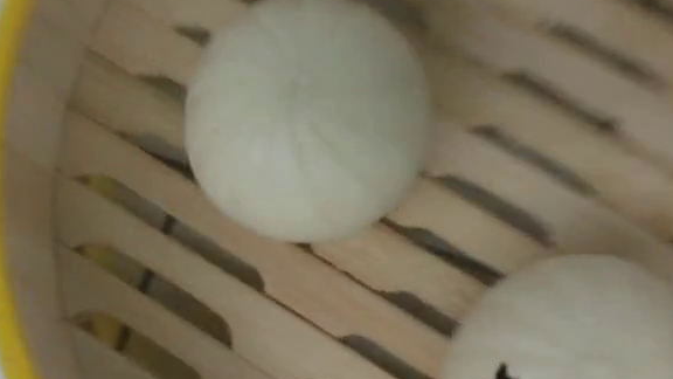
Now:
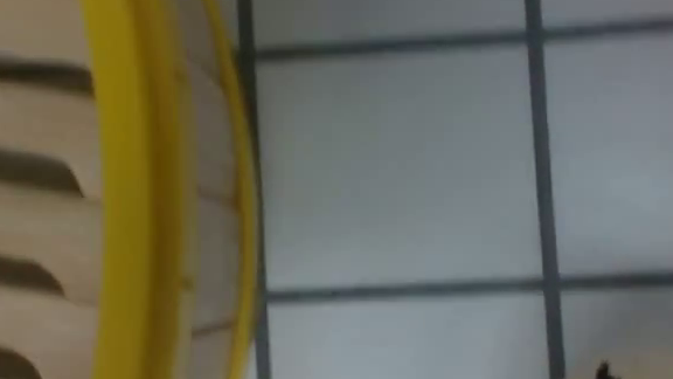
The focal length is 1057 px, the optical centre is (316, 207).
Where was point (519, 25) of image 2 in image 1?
out of view
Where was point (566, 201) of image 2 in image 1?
out of view
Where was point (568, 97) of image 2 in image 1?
out of view
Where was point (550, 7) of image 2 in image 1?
out of view
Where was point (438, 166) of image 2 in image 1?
out of view
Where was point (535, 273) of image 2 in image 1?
out of view
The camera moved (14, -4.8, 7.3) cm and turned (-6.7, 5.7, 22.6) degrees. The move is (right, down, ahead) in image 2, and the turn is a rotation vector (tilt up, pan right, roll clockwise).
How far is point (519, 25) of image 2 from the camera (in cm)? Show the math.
In image 1: out of view, so can't triangulate
Depth ≈ 17.5 cm
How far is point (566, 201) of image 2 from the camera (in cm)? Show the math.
In image 1: out of view, so can't triangulate
Depth ≈ 17.2 cm
